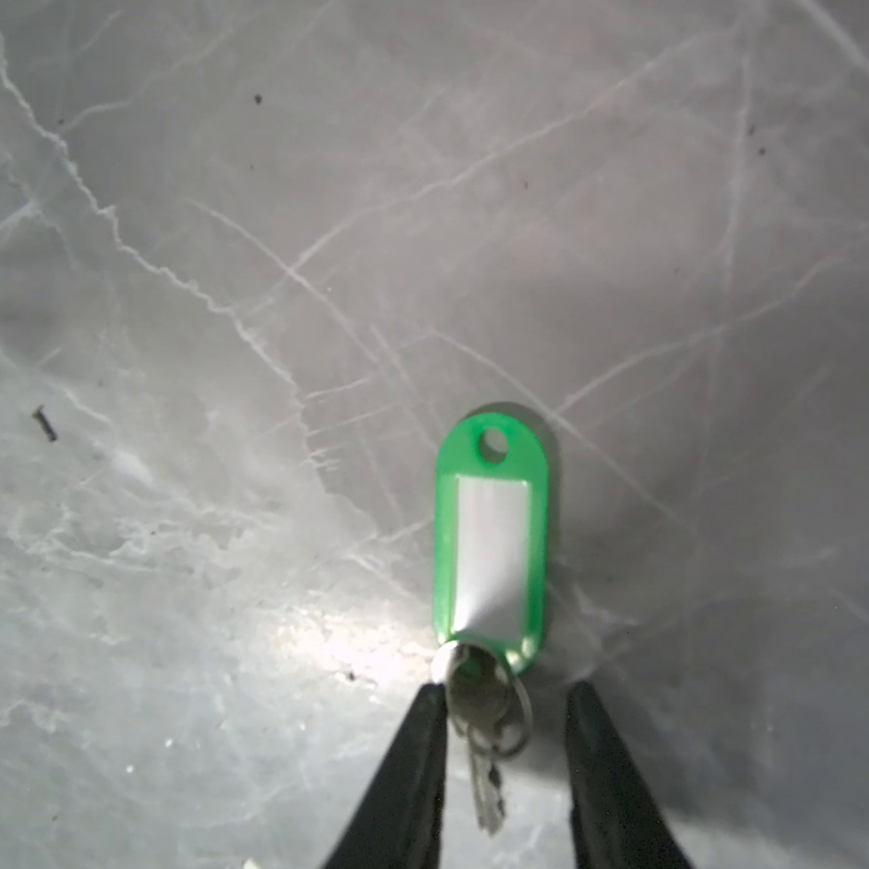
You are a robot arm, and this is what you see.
How much higher or lower than the tool line is the key at (484, 790), as seen by the wrist camera in mm? Roughly is fine. Use a full sentence. Answer: The up/down offset of the key at (484, 790) from the tool axis, in the gripper's frame, is 19 millimeters down.
Q: lateral offset of the key at (484, 790) from the end effector's fingertips. Measure in mm. Roughly is fine. Use a full sentence. Answer: The side offset from the fingertips to the key at (484, 790) works out to 2 millimeters to the left.
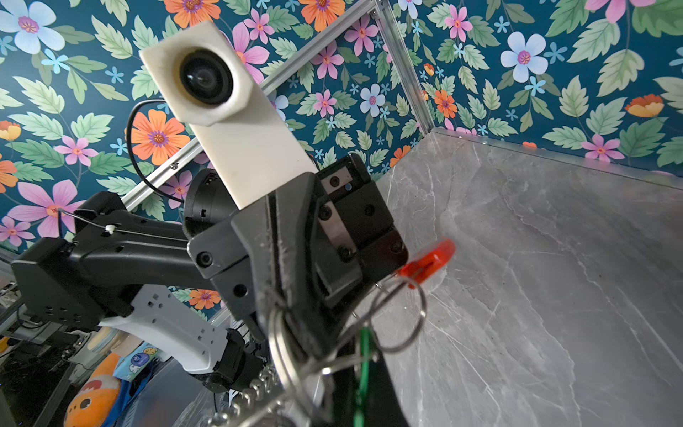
Q: lateral offset of the key at (364, 355) from the end effector's fingertips. Measure in mm. Roughly is fine. Use a full sentence. Answer: The side offset from the fingertips to the key at (364, 355) works out to 3 millimeters to the right.
